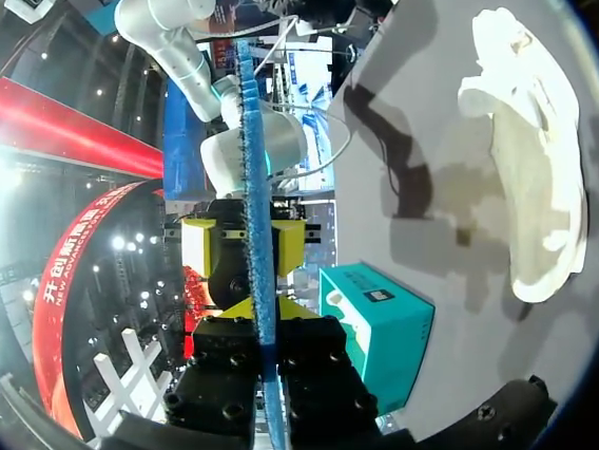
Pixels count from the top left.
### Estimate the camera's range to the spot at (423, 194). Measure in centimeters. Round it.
Roughly 37 cm

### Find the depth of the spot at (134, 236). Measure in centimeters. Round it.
Roughly 476 cm

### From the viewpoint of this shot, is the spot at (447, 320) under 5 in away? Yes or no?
No

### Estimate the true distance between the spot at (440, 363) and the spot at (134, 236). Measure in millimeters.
Roughly 6425 mm

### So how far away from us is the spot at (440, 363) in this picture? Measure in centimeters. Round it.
Roughly 29 cm

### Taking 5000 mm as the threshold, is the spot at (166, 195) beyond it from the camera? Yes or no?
No

